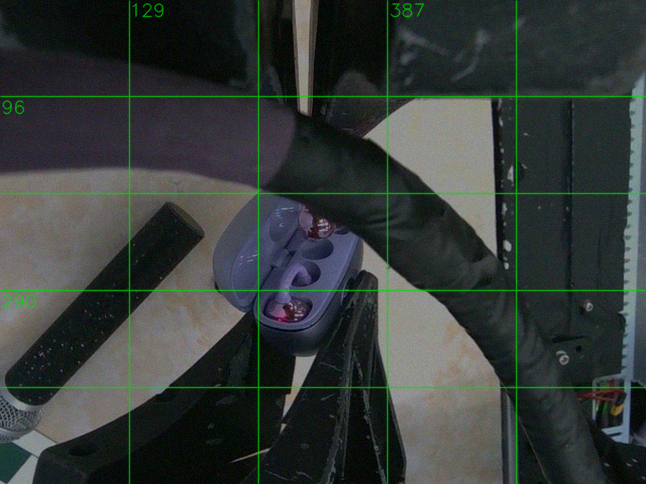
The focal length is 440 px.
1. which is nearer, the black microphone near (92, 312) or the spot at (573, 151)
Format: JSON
{"answer": "black microphone near (92, 312)"}
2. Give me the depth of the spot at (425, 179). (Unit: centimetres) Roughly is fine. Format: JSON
{"answer_cm": 37}
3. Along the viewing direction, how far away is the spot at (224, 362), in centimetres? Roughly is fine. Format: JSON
{"answer_cm": 15}
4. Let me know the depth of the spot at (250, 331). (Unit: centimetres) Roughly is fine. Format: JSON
{"answer_cm": 16}
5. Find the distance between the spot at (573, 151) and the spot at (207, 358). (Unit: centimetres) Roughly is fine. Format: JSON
{"answer_cm": 36}
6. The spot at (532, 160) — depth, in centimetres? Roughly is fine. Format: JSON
{"answer_cm": 39}
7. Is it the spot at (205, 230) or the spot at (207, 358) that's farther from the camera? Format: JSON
{"answer": "spot at (205, 230)"}
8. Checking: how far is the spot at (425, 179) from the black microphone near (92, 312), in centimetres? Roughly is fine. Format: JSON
{"answer_cm": 28}
